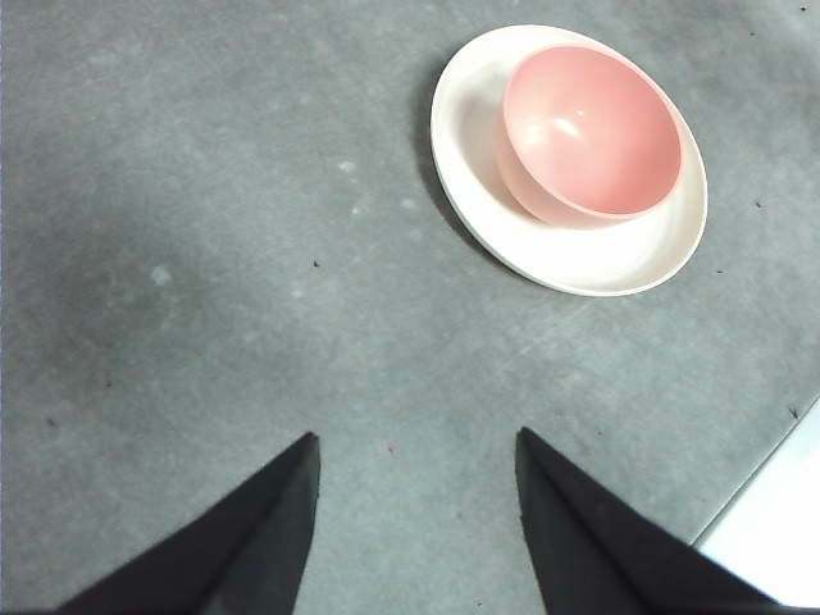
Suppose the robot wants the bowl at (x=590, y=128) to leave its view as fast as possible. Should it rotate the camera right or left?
Left.
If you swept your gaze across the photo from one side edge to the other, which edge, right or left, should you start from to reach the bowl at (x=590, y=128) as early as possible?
Right.
